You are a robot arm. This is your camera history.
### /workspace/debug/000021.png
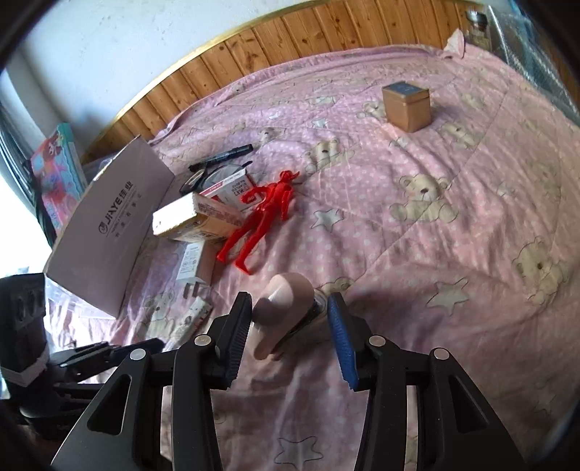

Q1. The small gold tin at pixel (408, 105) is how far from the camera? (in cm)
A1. 18.9

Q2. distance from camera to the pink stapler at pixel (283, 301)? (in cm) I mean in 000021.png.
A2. 11.7

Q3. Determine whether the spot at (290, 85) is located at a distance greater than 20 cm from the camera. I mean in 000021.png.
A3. yep

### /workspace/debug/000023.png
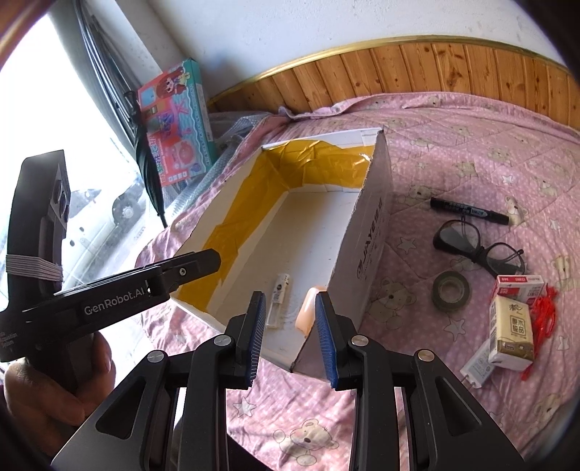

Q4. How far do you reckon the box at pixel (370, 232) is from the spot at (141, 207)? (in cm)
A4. 431.2

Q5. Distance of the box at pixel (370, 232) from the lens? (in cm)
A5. 21.2

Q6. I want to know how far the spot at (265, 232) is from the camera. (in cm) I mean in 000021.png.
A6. 20.0

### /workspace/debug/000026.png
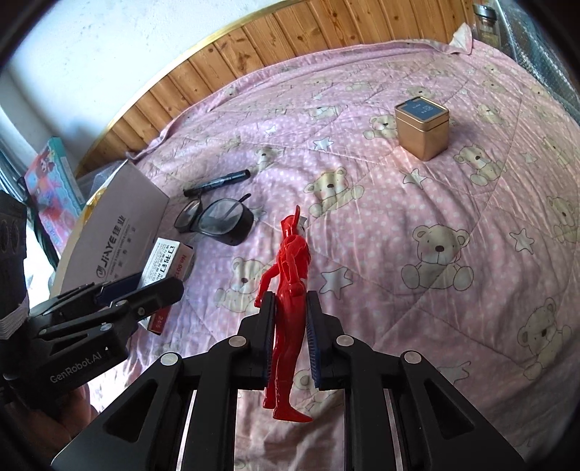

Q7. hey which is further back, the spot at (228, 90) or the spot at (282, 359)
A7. spot at (228, 90)

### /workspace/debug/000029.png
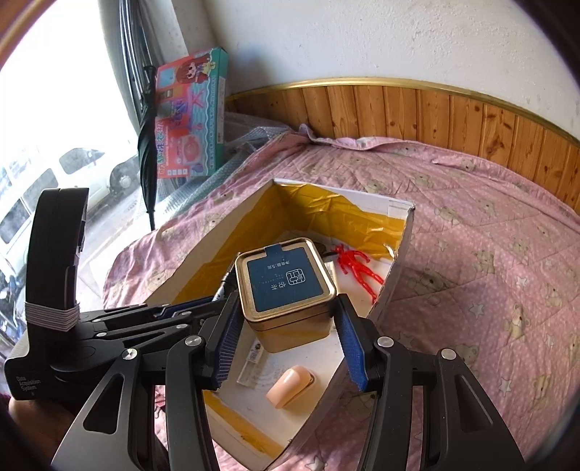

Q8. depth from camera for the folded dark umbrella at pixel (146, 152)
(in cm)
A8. 57.9

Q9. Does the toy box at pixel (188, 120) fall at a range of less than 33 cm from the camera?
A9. nope

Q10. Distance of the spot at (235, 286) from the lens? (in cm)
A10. 18.7

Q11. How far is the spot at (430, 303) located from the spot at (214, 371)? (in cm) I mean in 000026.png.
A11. 14.3

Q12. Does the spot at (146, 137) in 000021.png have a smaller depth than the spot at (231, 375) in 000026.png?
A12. nope

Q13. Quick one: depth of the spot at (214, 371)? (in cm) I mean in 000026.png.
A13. 6.1

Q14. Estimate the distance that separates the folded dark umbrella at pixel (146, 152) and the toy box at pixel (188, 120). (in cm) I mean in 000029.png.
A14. 18.5

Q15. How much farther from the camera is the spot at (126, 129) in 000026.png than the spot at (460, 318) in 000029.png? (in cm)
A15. 39.5

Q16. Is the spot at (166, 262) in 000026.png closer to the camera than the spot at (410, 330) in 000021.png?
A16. nope

